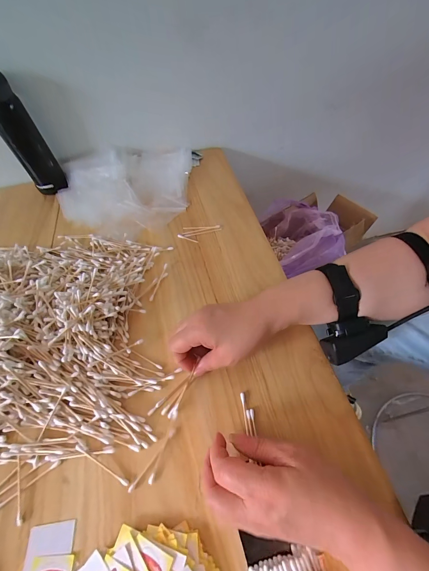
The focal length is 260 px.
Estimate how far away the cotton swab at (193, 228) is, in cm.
47.8
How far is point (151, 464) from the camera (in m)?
0.276
